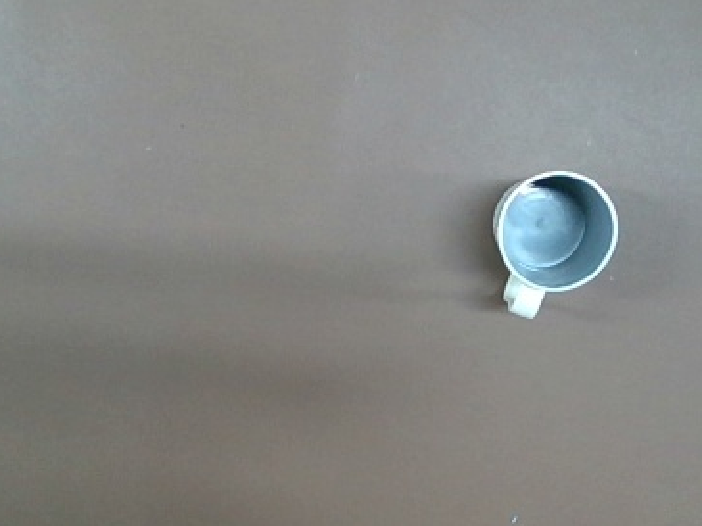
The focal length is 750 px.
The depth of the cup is 607mm.
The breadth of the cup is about 98mm.
